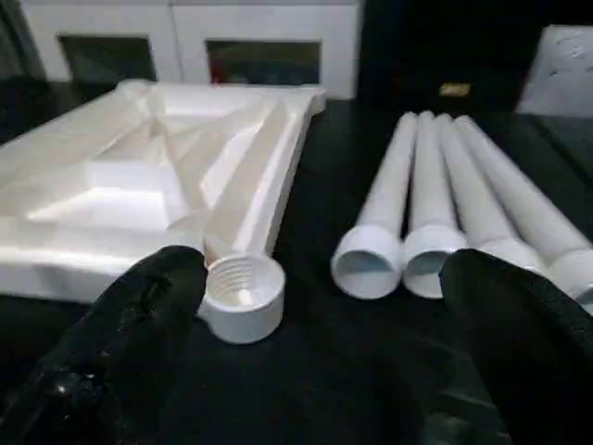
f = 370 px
**how far away is the spot at pixel (481, 291) from the camera in this shot
Answer in centimetres. Roughly is fine.**
About 8cm.

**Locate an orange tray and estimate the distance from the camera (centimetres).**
I don't see an orange tray.

**Does the spot at pixel (280, 308) lie beyond 40cm of the camera? Answer yes or no.**
No.

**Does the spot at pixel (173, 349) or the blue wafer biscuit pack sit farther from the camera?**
I don't see the blue wafer biscuit pack anywhere in the frame.

**Where in the image can you see the round threaded corner socket?**
(241, 294)

